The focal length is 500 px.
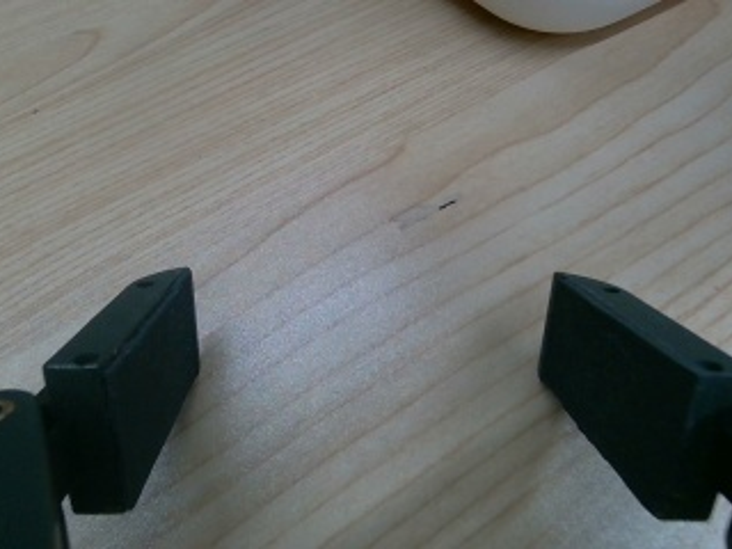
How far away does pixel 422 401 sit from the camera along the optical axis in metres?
0.103

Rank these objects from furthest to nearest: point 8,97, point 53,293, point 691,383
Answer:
point 8,97 > point 53,293 > point 691,383

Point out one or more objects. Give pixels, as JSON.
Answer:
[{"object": "bin", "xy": [570, 8]}]

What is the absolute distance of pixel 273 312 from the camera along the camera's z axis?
109 mm

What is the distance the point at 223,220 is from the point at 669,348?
0.094 m

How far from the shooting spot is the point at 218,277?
0.112 meters

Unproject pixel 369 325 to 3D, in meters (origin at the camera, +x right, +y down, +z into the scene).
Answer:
(0.000, 0.011, 0.110)

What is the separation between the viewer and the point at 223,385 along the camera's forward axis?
101 mm

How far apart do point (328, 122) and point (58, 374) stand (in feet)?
0.332

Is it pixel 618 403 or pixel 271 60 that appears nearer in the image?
pixel 618 403

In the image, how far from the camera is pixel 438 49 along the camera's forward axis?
0.513 ft

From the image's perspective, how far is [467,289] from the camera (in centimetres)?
11.6

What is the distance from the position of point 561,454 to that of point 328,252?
6.4cm

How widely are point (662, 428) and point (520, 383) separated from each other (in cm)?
4.1

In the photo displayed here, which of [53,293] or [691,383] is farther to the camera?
[53,293]

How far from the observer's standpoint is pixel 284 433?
97mm

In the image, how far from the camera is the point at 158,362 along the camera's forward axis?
73 millimetres

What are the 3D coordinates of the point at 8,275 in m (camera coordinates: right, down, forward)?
(-0.083, 0.000, 0.107)
